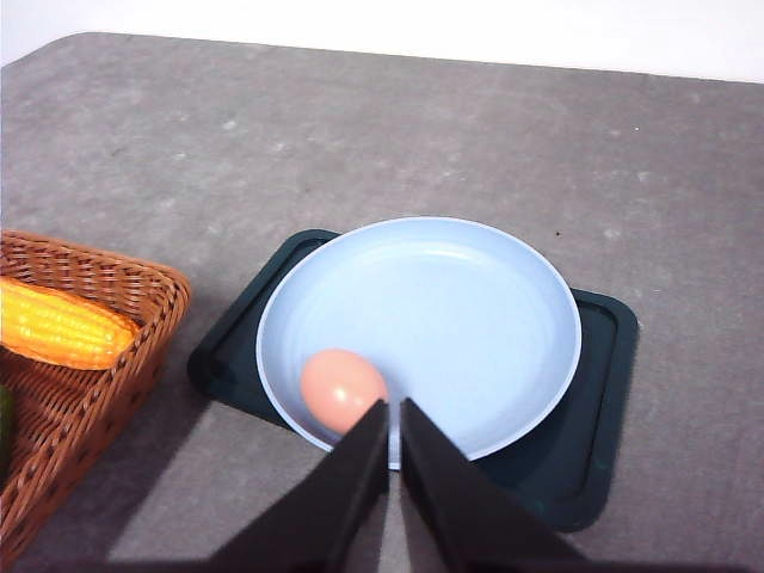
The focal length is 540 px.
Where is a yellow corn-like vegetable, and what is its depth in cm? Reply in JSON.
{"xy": [54, 327], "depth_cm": 32.9}
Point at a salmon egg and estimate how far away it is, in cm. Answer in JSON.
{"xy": [340, 384], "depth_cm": 29.4}
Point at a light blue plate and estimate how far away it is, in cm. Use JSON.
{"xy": [460, 313], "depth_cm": 36.5}
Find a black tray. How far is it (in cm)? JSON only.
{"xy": [555, 470], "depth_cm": 29.0}
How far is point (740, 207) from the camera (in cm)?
43.0
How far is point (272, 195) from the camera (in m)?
0.495
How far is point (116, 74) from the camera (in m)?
0.712
